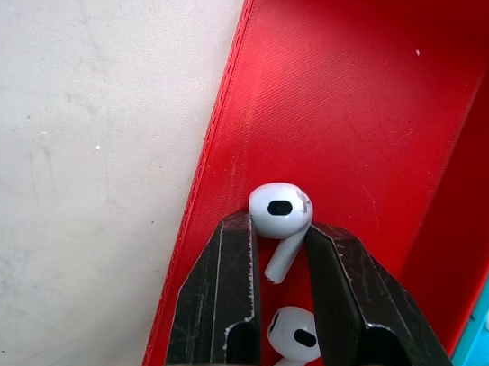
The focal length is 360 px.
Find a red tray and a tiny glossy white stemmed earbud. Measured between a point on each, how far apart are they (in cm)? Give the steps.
Red tray: pixel (397, 103), depth ≈ 10.7 cm
Tiny glossy white stemmed earbud: pixel (281, 209), depth ≈ 9.2 cm
Difference across the image ≈ 4.8 cm
Depth difference = 10.7 - 9.2 = 1.5 cm
Total distance = sqrt(difference across the image^2 + depth difference^2) = sqrt(4.8^2 + 1.5^2) = 5.0 cm
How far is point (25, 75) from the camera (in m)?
0.091
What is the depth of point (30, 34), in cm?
9.0
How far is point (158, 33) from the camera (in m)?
0.094
